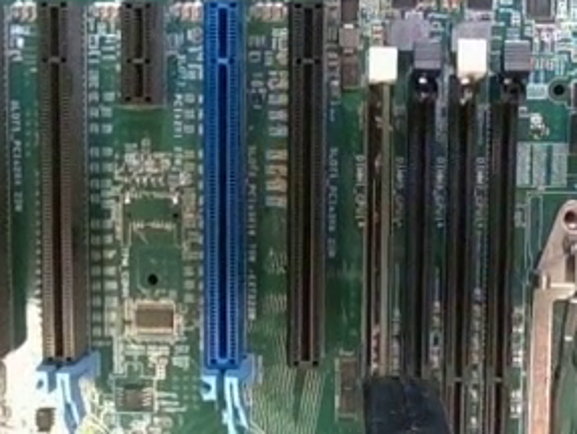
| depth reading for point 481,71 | 17.6 cm. |
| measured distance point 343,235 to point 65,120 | 7.4 cm. |
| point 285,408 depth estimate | 20.7 cm. |
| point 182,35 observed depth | 19.8 cm. |
